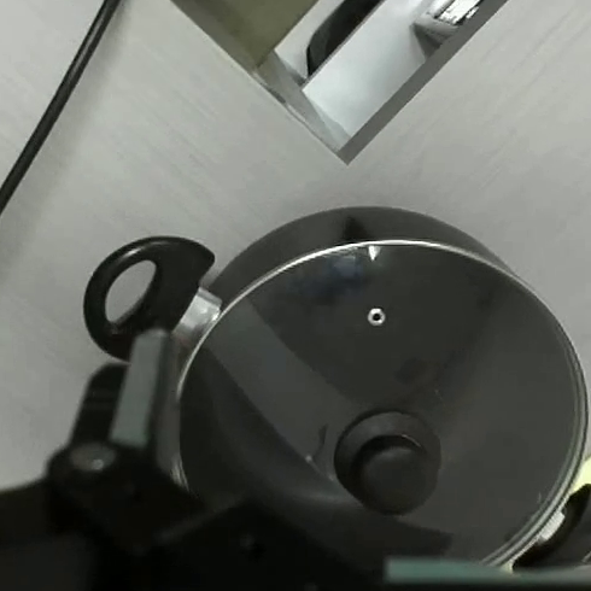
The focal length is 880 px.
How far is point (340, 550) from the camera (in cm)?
58.6
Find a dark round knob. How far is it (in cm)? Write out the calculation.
Pixel: (388, 449)
Opposite edges: (335, 463), (439, 463)
Apparent size = 439 - 335 = 104 px
Real size ≈ 5.7 cm
Distance from the camera = focal length * real size / apparent size = 880 * 5.7 / 104 = 48.2 cm
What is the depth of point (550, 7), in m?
0.559
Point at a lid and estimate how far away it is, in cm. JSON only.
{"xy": [384, 385], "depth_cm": 52.4}
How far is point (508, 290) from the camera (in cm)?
49.5
